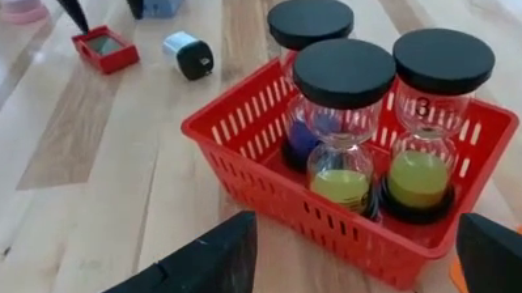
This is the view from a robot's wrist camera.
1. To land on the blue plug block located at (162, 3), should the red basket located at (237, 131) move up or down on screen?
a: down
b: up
b: up
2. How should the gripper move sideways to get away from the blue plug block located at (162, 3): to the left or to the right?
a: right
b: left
a: right
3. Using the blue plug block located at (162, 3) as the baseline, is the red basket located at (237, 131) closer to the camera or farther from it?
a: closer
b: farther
a: closer
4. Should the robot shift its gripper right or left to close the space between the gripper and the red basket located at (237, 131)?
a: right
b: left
b: left
